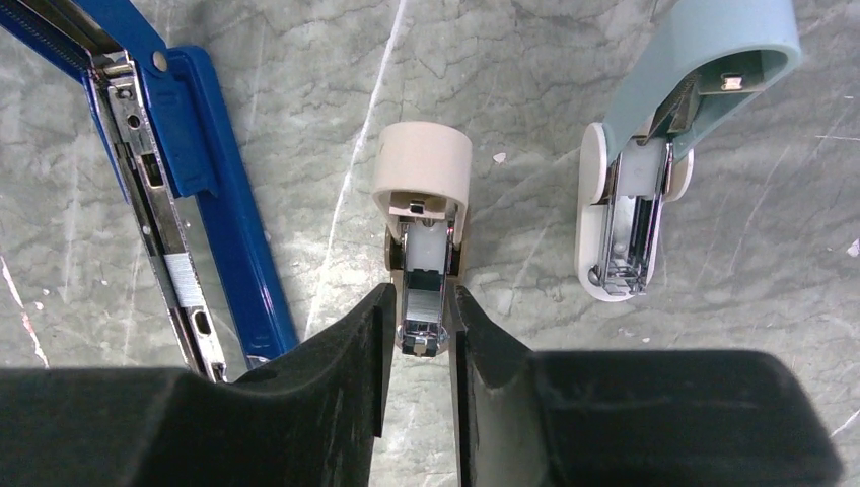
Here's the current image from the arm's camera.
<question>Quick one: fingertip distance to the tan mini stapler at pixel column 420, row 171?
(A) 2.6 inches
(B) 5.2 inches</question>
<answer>A</answer>
